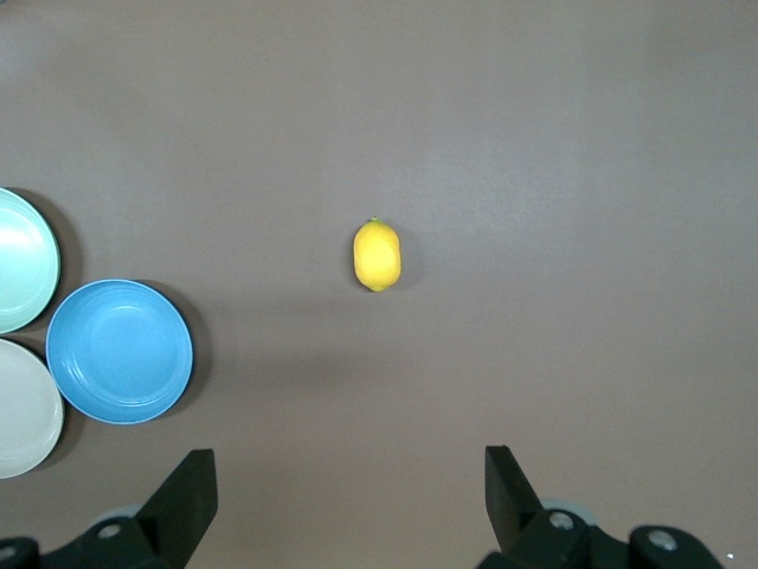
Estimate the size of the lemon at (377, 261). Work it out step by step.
Real span ~ 9.1 cm
Opposite edges: (374, 217), (380, 290)
Span in pixels = sqrt((380 - 374)**2 + (290 - 217)**2) = 73 px
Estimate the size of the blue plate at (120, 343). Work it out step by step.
Real span ~ 19.4 cm
Opposite edges: (46, 352), (192, 352)
Span in pixels = 192 - 46 = 146 px
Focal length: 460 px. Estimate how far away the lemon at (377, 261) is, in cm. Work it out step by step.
Depth = focal length * real span / span in pixels = 460 * 9.1 / 73 = 57.3 cm
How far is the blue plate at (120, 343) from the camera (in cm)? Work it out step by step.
Depth = focal length * real span / span in pixels = 460 * 19.4 / 146 = 61.1 cm
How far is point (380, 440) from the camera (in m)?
0.634
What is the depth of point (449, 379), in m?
0.623
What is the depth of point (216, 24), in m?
0.581
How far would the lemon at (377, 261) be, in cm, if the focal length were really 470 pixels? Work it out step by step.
Depth = focal length * real span / span in pixels = 470 * 9.1 / 73 = 58.6 cm
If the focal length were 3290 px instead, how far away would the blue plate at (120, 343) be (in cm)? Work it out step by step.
Depth = focal length * real span / span in pixels = 3290 * 19.4 / 146 = 437.2 cm
